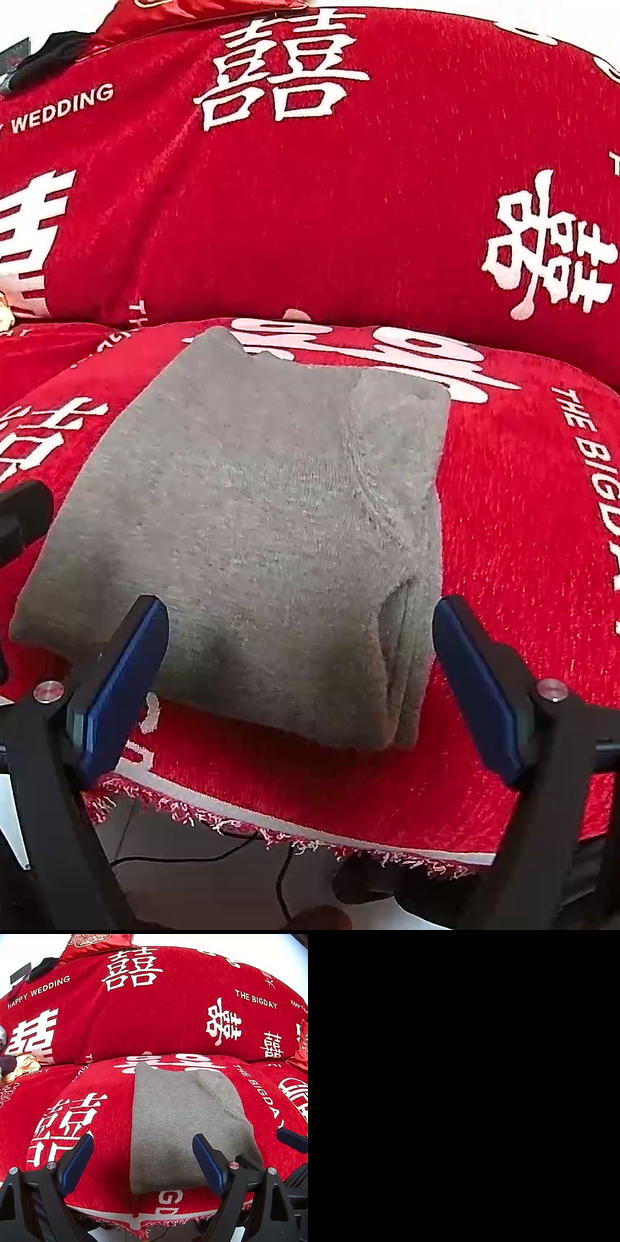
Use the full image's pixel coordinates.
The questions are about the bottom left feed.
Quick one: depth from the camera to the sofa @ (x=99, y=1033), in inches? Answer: 21.1
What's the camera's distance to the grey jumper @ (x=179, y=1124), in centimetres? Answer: 21.2
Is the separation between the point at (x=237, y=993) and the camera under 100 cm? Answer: Yes.
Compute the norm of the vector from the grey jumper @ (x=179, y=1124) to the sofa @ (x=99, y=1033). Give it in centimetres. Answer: 50.0
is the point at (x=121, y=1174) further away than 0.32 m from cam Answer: No.
